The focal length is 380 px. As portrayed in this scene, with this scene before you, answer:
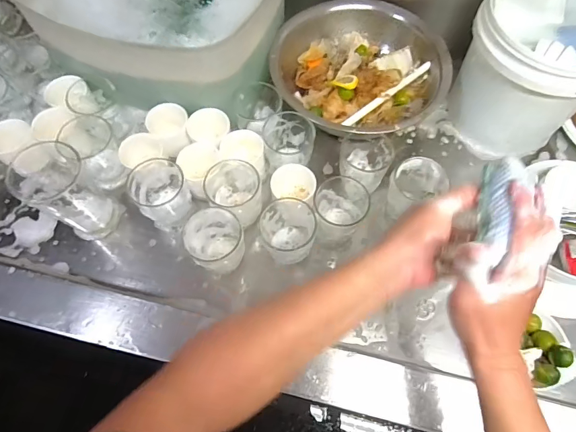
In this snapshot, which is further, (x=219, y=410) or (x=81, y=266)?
(x=81, y=266)

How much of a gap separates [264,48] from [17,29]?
46.1 cm

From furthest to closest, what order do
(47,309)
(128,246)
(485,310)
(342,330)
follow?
1. (128,246)
2. (47,309)
3. (342,330)
4. (485,310)

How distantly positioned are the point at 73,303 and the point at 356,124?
1.652ft

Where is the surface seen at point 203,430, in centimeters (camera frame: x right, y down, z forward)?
(-6.7, 17.2, 30.7)

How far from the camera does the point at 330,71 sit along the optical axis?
0.690 m

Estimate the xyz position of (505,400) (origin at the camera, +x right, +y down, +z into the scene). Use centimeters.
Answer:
(18.3, 15.5, 30.8)

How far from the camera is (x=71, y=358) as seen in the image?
3.403 ft

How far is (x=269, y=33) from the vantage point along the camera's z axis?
0.628 metres

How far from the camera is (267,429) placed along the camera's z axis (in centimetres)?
119.7

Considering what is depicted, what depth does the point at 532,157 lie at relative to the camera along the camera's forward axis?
2.135 feet

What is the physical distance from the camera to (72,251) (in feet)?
1.951

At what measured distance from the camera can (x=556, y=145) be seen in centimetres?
65.9

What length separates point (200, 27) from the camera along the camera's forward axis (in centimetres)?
61.1

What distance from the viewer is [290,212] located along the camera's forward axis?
1.902 ft

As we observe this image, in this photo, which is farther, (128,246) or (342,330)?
(128,246)

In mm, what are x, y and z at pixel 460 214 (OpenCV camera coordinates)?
(172, -2, 371)

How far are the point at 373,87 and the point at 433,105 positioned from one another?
10.5cm

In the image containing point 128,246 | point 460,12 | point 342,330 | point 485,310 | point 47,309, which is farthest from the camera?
point 460,12

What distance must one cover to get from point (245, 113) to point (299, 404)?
984 millimetres

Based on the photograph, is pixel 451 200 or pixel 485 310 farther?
pixel 451 200

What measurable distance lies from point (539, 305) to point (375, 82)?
0.441 metres

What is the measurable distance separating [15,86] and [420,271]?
2.368 feet
